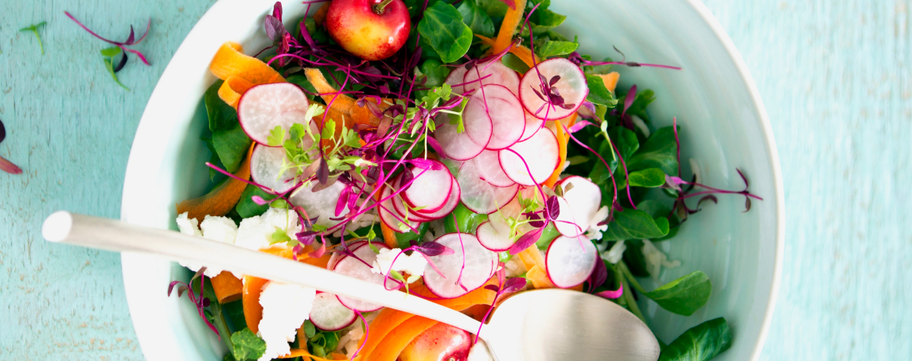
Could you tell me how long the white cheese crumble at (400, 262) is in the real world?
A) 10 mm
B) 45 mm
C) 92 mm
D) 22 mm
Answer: D
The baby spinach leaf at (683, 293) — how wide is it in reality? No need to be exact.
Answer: 17 mm.
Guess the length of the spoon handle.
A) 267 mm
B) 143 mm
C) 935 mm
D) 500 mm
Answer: B
